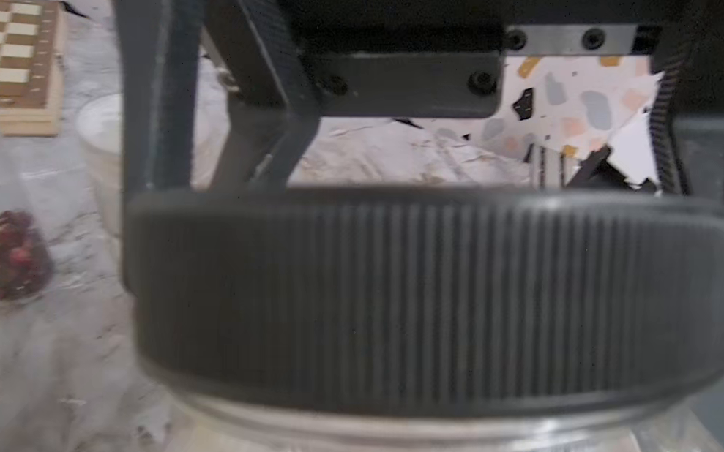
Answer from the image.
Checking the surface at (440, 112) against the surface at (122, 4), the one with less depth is the surface at (122, 4).
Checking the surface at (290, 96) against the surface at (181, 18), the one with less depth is the surface at (181, 18).
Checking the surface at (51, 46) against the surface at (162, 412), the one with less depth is the surface at (162, 412).
